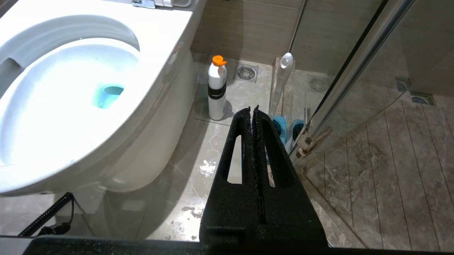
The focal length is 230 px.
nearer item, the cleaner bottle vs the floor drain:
The cleaner bottle.
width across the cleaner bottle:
2.4 inches.
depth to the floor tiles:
31.7 inches.
